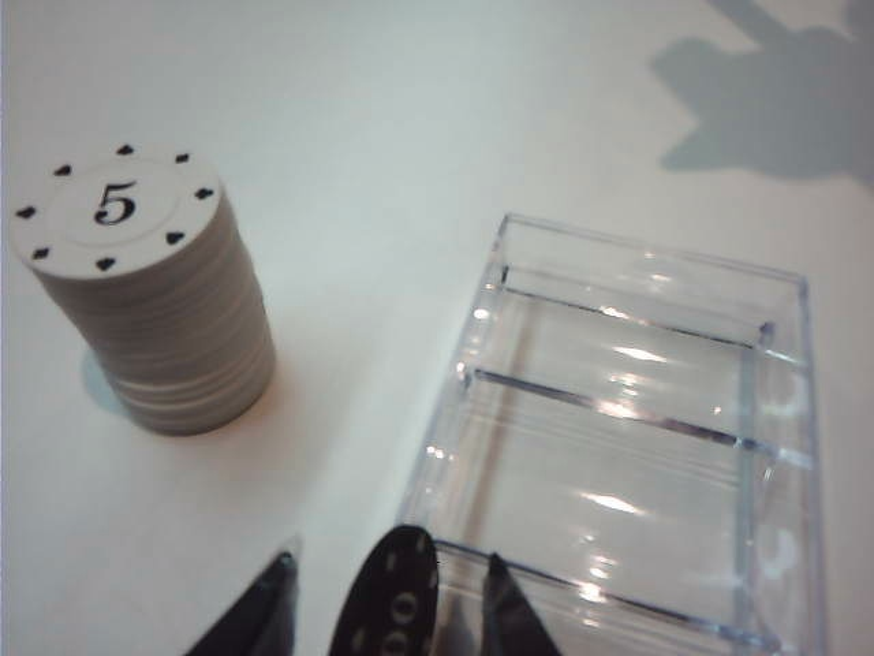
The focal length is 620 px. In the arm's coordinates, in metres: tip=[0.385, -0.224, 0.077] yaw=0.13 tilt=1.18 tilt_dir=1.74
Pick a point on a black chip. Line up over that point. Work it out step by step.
Black chip: pixel (392, 607)
Going straight down, the gripper lands at: (392, 586)
Gap right in the picture ≈ 0.001 m
Gap up in the picture ≈ -0.003 m
Picture right, in the arm's axes = (cos(yaw), sin(yaw)) = (cos(0.13), sin(0.13)) = (0.992, 0.130)
Picture up, in the arm's axes = (-sin(yaw), cos(yaw)) = (-0.130, 0.992)
Move = gap right * picture right + gap up * picture up = 0.001 * (0.992, 0.130) + (-0.003) * (-0.130, 0.992) = (0.001, -0.003) m
New position = tip + move = (0.385, -0.224) + (0.001, -0.003) = (0.386, -0.227) m
Distance to move = sqrt(0.001^2 + (-0.003)^2) = 0.003 m
Already lined up (within 0.02 m)? 0.003 < 0.02, so yes
